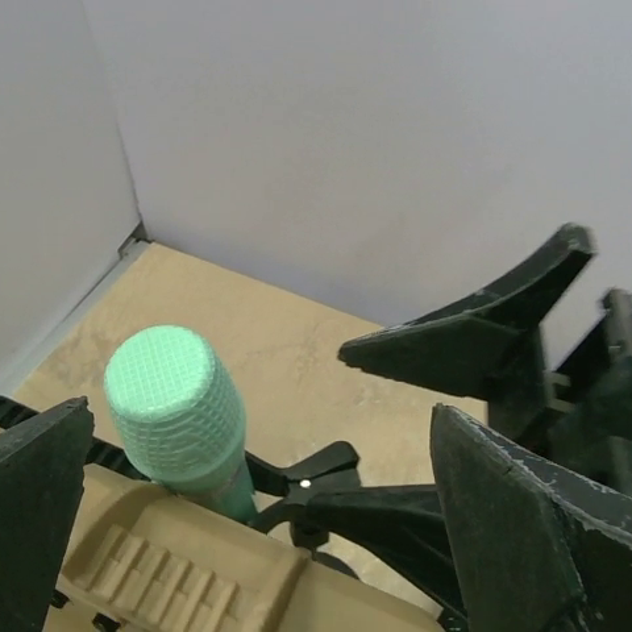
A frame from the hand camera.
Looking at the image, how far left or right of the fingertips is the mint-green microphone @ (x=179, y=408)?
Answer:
Left by 2.6 cm
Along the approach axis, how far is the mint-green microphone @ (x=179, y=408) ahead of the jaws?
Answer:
Roughly 1.4 cm
